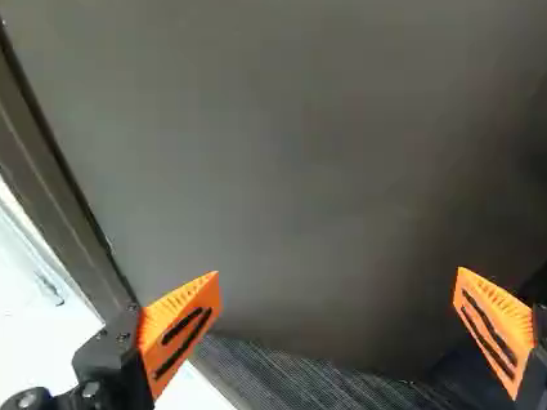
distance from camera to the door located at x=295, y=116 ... 40.6 cm
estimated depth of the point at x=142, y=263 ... 84.5 cm
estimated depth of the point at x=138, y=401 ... 12.5 cm
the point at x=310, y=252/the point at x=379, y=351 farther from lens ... the point at x=379, y=351
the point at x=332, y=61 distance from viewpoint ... 34.0 cm
